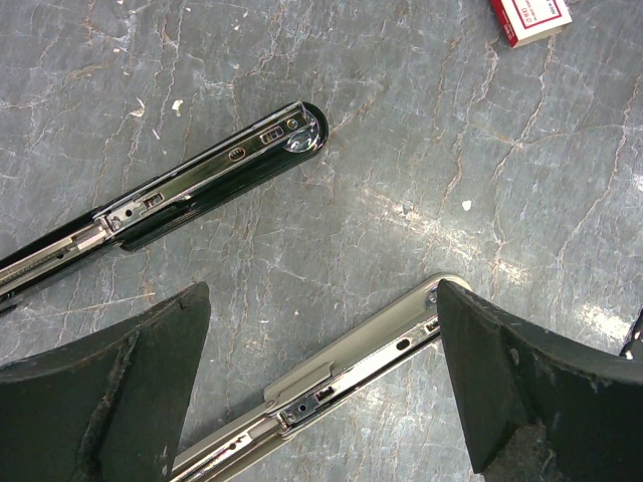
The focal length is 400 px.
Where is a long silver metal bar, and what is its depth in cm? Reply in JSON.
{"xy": [392, 336], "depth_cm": 24.0}
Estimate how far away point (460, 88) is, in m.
0.27
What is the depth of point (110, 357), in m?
0.08
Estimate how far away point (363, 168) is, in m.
0.26
